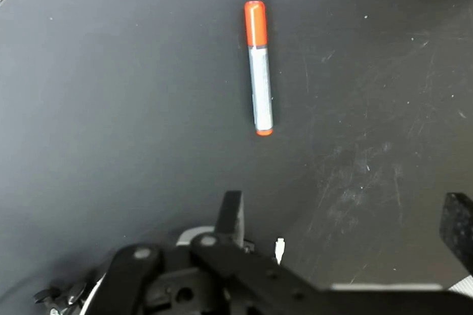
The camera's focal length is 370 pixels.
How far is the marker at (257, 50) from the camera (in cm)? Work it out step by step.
Actual size ≈ 13.0 cm
Edges: (254, 0), (263, 135)
Apparent size = √((263 - 254)² + (135 - 0)²) = 135 px
Distance = focal length · actual size / apparent size = 370 · 13.0 / 135 = 35.6 cm
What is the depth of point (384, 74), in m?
0.402
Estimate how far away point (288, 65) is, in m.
0.374
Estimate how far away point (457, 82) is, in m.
0.428
